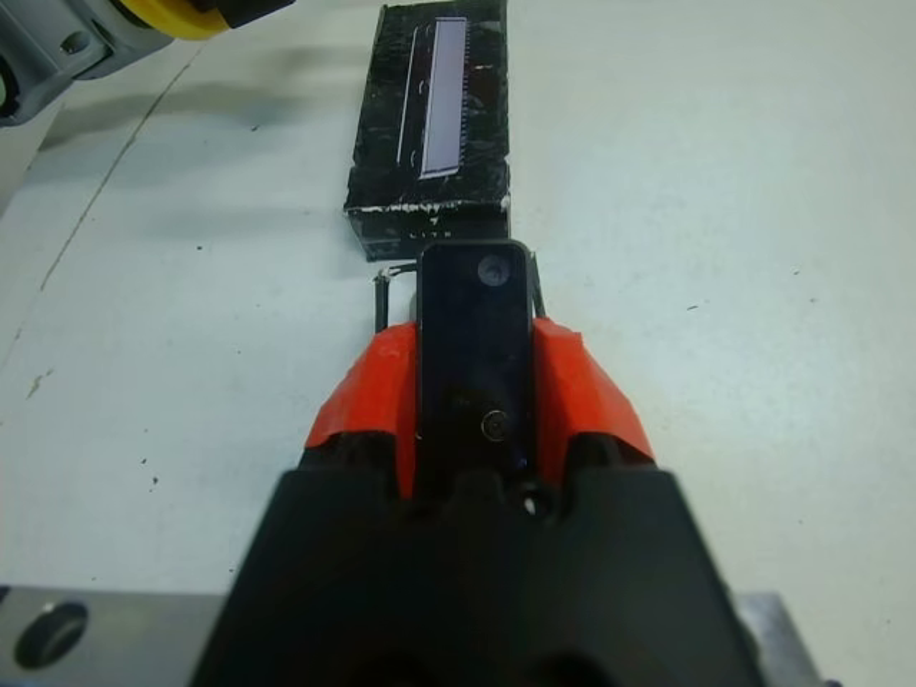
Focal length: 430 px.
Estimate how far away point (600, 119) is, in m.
0.178
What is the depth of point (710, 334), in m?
0.136
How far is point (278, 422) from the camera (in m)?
0.143
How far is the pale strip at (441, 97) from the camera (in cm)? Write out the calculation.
Real size ≈ 1.3 cm
Endpoints: (428, 96), (462, 99)
Apparent size = √((462 − 428)² + (99 − 96)²) = 34 px
Depth = focal length × real size ÷ apparent size = 430 × 1.3 ÷ 34 = 16.4 cm
